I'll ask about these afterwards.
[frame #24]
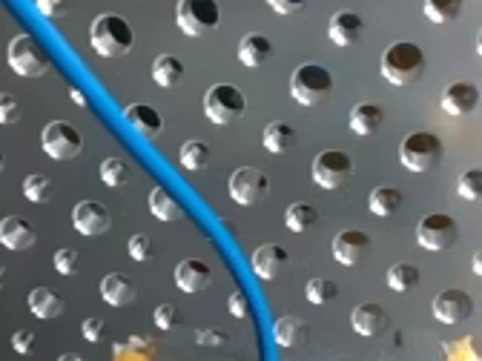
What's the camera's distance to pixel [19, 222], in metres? 0.220
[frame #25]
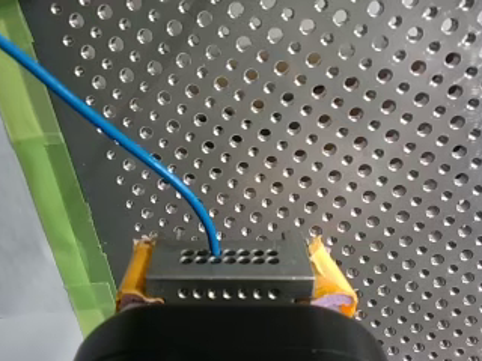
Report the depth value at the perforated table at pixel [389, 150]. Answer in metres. 0.309
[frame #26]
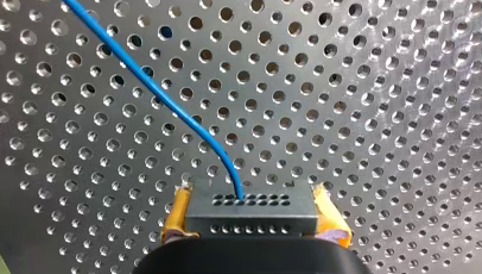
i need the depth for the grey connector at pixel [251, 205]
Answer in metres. 0.112
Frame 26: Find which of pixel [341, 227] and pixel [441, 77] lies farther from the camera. pixel [441, 77]
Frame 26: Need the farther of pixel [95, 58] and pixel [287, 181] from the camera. pixel [287, 181]
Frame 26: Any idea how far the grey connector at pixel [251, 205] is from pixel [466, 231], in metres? 0.280
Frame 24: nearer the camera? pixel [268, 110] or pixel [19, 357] pixel [268, 110]
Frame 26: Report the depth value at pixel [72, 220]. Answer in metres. 0.270
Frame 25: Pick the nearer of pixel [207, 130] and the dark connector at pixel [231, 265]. dark connector at pixel [231, 265]
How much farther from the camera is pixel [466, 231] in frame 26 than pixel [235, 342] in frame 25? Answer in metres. 0.230
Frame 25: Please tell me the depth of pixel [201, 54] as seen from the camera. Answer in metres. 0.292
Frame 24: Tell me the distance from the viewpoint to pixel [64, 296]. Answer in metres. 0.220
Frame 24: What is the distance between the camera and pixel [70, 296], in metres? 0.220
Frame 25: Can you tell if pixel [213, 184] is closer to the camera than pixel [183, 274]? No.
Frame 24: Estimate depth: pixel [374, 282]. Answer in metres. 0.205
